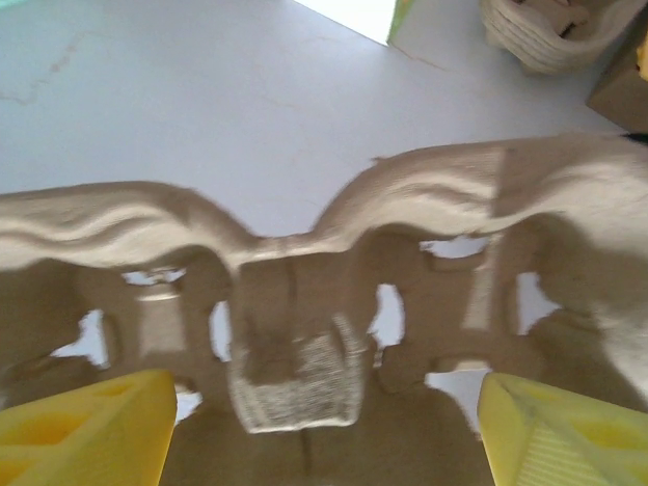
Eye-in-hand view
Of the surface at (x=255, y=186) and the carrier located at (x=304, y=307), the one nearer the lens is the carrier located at (x=304, y=307).
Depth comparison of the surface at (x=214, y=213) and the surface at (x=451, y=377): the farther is the surface at (x=451, y=377).
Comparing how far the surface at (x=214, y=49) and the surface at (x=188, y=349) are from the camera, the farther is the surface at (x=214, y=49).
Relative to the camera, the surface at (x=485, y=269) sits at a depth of 12.9 centimeters.
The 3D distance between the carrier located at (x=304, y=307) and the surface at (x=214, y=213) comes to 3.3 centimeters.
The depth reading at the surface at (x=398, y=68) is 36.6 centimeters.
